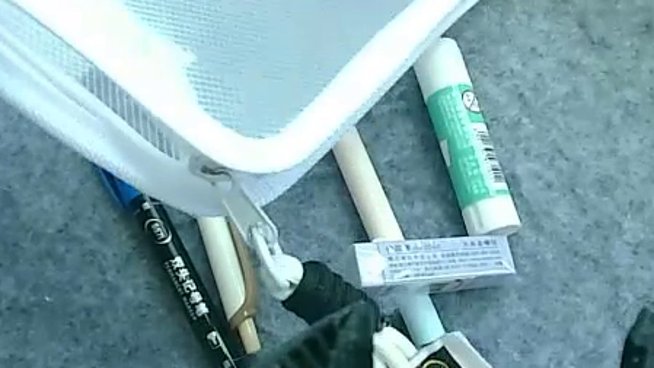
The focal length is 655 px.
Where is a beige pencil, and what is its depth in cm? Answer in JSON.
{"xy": [365, 187], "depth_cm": 24.6}
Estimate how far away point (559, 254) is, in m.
0.255
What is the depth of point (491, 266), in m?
0.236
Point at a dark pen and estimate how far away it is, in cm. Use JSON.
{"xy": [182, 279], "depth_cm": 23.3}
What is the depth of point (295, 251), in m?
0.248
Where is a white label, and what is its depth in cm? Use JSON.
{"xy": [434, 260], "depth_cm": 22.8}
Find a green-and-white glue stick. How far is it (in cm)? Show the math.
Pixel: (466, 141)
Opposite edges: (441, 147), (488, 132)
Span in the image = sqrt((488 - 441)**2 + (147 - 132)**2) = 49 px
True span ~ 1.9 cm
Depth = focal length * true span / span in the image = 655 * 1.9 / 49 = 25.4 cm
